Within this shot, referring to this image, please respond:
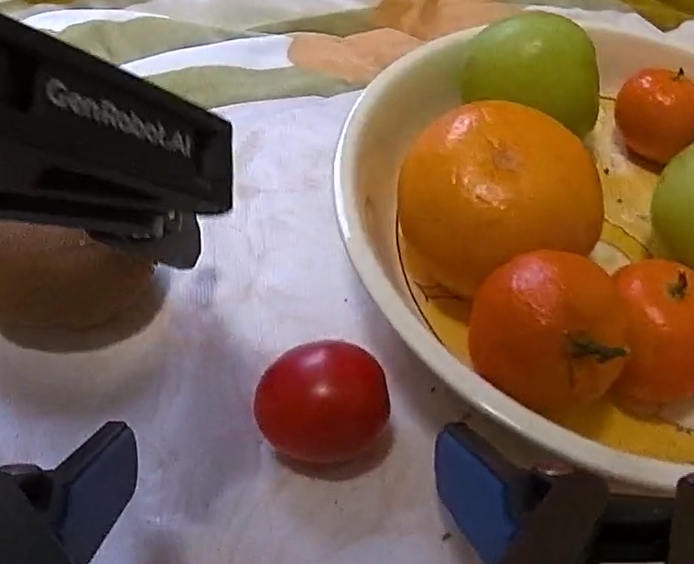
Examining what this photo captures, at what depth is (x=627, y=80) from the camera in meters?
0.261

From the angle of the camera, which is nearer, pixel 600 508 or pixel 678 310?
pixel 600 508

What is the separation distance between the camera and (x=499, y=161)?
176 mm

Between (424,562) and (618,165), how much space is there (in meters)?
0.164

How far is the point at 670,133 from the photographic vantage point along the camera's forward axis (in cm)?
22.6

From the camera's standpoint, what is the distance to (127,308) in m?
0.206

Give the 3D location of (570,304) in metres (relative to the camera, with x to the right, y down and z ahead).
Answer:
(0.051, 0.005, 0.149)

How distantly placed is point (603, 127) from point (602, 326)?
5.41 inches

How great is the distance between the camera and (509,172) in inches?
6.84

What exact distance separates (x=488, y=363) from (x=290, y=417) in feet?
0.160

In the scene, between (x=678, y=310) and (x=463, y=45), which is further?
(x=463, y=45)

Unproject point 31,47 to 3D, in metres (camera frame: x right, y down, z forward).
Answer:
(-0.045, -0.034, 0.088)

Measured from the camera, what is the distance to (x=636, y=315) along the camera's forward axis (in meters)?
0.164

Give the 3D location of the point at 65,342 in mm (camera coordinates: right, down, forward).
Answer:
(-86, 19, 198)

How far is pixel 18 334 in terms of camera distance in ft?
0.657

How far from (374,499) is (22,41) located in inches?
5.22

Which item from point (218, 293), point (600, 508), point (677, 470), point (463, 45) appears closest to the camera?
point (600, 508)

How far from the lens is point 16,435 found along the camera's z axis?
17.7 cm

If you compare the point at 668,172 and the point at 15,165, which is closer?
the point at 15,165

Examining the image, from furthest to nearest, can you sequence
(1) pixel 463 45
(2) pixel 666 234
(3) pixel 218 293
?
(1) pixel 463 45 > (3) pixel 218 293 > (2) pixel 666 234

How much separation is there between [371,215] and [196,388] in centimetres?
7.0

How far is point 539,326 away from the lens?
0.148 metres

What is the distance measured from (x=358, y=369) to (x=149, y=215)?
6.3cm
